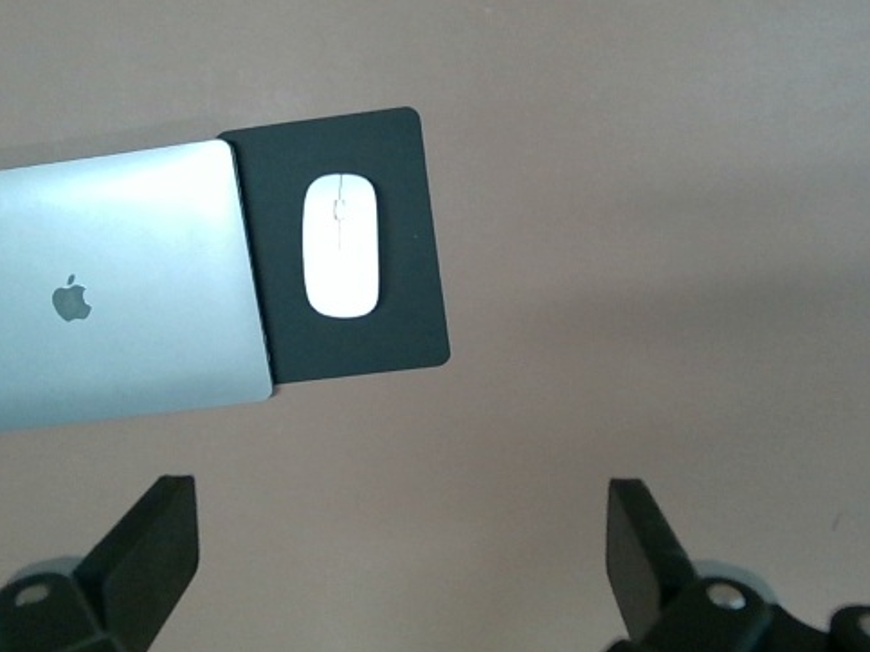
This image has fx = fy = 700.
In gripper-forward terms, how far away is the white mouse from the tips? No need to be exact.
Moving straight along its axis, the tool tip reaches the level of the white mouse after 0.38 metres.
Identify whether the white mouse is left or right of the gripper in the image.
The white mouse is positioned to the gripper's left.
